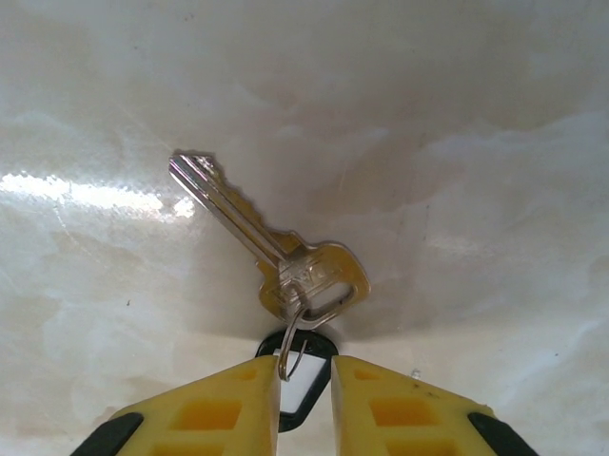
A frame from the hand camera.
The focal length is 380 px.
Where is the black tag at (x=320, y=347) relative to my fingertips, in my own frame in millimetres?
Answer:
right 4 millimetres, up 1 millimetre, forward 8 millimetres
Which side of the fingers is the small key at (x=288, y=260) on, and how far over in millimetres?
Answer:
left 4 millimetres
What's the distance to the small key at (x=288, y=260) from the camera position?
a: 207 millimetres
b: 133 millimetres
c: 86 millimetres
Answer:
c
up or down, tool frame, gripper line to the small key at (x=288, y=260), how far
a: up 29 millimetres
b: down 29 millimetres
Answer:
a
